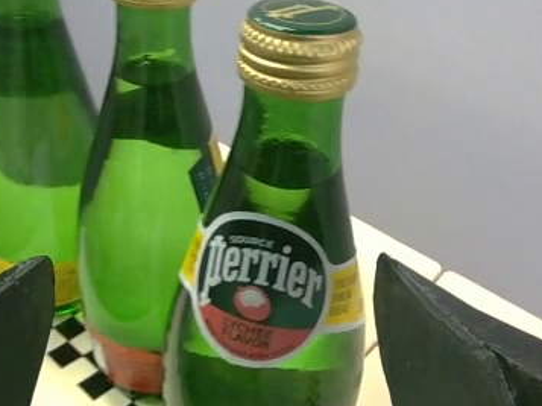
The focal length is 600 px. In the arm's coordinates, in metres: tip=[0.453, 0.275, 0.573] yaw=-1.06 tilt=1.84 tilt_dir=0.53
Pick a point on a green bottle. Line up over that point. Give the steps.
Green bottle: at (29, 123)
Where the gripper would land: (203, 378)
Offset right in the image ≈ -0.079 m
Offset up in the image ≈ 0.111 m
Image right, in the arm's axes = (cos(yaw), sin(yaw)) = (cos(-1.06), sin(-1.06)) = (0.489, -0.872)
Image up, in the arm's axes = (-sin(yaw), cos(yaw)) = (0.872, 0.489)
Move = offset right × image right + offset up × image up = -0.079 × (0.489, -0.872) + 0.111 × (0.872, 0.489) = (0.058, 0.123) m
Goal = tip + move = (0.453, 0.275) + (0.058, 0.123) = (0.511, 0.398) m
Distance to move = √(0.058² + 0.123²) = 0.136 m
Lined up to begin with (within 0.02 m)? 0.136 ≥ 0.02, so no
